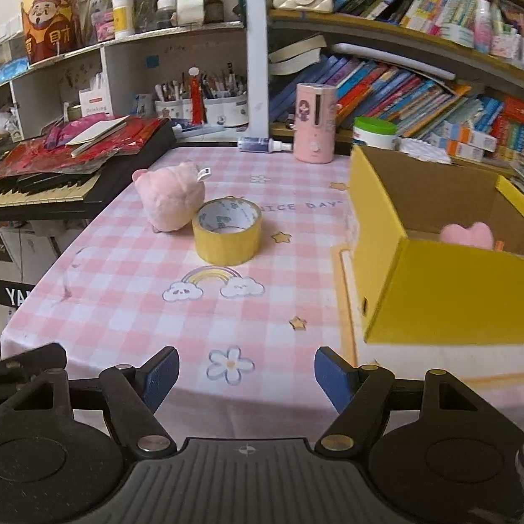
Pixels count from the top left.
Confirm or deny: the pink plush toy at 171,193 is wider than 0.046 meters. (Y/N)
Y
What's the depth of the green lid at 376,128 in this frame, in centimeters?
about 52.9 centimeters
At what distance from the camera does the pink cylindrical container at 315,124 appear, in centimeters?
about 55.2 centimeters
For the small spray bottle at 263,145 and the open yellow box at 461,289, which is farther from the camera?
the small spray bottle
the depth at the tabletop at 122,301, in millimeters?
about 321 millimeters
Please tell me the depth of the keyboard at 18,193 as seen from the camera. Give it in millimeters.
about 562 millimeters
